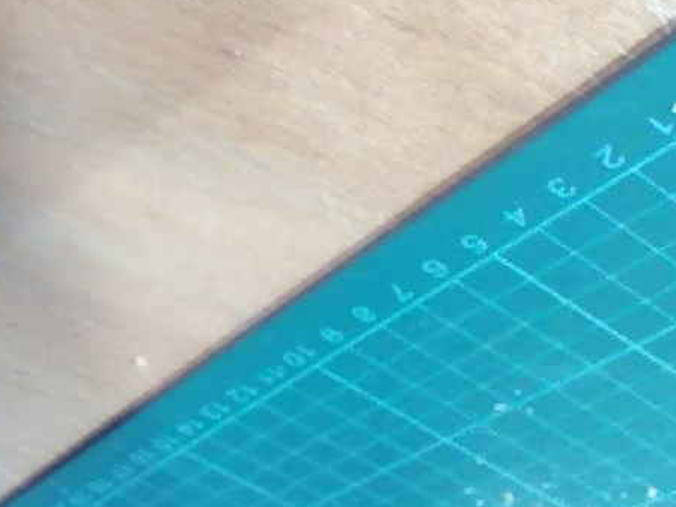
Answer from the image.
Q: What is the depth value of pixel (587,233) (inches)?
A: 13.0 inches.
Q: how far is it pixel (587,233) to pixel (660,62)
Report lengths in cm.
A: 5.7 centimetres.
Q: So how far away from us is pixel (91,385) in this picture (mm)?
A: 396 millimetres.
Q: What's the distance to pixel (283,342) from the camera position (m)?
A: 0.372 metres.
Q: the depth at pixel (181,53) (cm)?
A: 29.0 centimetres.
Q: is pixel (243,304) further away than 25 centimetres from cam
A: Yep.
